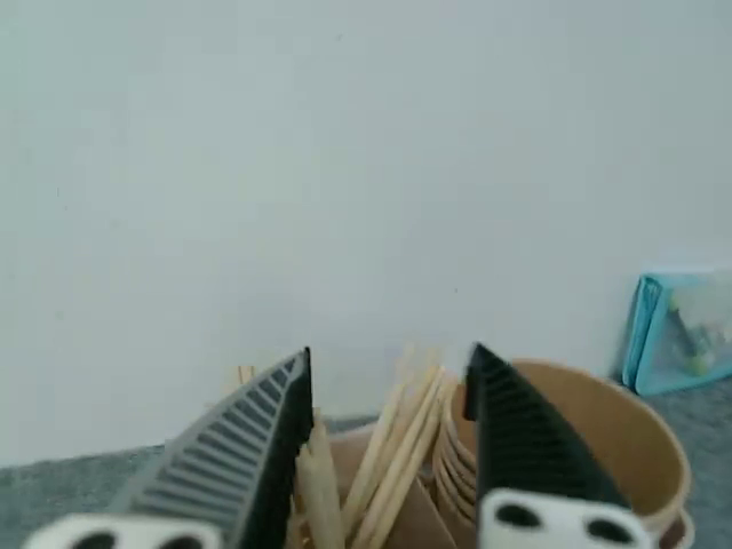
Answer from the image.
> The point at (54, 445): how much farther than the point at (39, 220)?
(A) 7 cm (B) 16 cm
A
> Am I right that the point at (188, 38) is closer to the camera than the light blue box located at (681, 326), or not?
(A) No (B) Yes
B
> Is the point at (153, 101) further away from the camera than the point at (343, 224)?
(A) No (B) Yes
A
> Camera distance of the point at (118, 350)?
(A) 285 cm (B) 140 cm (C) 34 cm (D) 68 cm
C
> Guess how far the point at (102, 217) is from the lens.
(A) 48 cm (B) 29 cm
B
> Judging from the image, how far is the point at (153, 101) from the point at (102, 217)?
(A) 7 cm (B) 15 cm (C) 2 cm (D) 4 cm
A
> Estimate the real-world distance between the point at (343, 224) and the light blue box located at (681, 326).
(A) 34 cm (B) 70 cm
A
